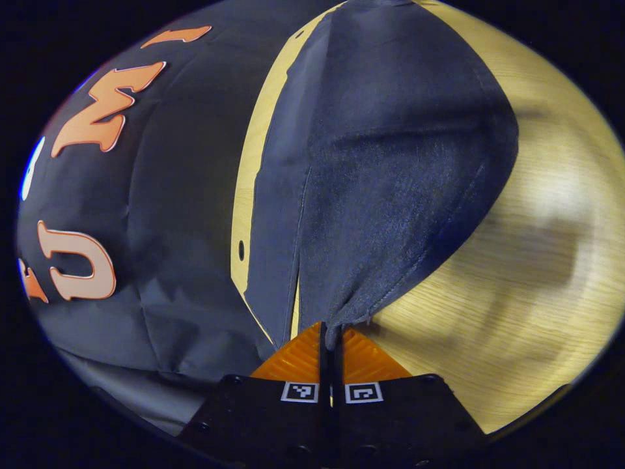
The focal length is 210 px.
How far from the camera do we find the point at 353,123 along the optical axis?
128 mm

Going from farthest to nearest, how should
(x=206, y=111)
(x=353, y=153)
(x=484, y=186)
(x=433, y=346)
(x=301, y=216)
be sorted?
(x=206, y=111) > (x=301, y=216) > (x=353, y=153) > (x=433, y=346) > (x=484, y=186)

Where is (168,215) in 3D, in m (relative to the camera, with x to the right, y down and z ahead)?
(-0.400, -0.061, 0.474)

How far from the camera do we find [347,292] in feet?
0.43

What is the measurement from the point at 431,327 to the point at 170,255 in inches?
24.94

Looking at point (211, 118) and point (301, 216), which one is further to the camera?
point (211, 118)

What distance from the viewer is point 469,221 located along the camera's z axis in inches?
3.00

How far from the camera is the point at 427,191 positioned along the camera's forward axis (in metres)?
0.09

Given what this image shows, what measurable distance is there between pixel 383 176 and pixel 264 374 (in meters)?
0.13

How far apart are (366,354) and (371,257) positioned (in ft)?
0.20

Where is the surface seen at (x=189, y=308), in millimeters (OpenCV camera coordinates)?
(-397, 261, 539)

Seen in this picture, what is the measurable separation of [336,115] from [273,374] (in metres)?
0.20

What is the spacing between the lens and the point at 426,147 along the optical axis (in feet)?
0.28

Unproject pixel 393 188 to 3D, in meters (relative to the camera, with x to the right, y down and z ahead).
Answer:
(0.045, -0.029, 0.107)

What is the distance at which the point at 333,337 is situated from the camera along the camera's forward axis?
0.10m

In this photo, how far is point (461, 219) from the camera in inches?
3.05

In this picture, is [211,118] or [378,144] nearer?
[378,144]

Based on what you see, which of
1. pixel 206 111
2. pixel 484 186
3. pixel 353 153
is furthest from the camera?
pixel 206 111

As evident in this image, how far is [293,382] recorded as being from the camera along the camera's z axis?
63 mm

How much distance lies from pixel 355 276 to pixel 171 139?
0.58 m

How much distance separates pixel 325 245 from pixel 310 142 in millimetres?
107

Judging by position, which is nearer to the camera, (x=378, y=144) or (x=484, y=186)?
(x=484, y=186)

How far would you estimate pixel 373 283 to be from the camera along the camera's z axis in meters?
0.12
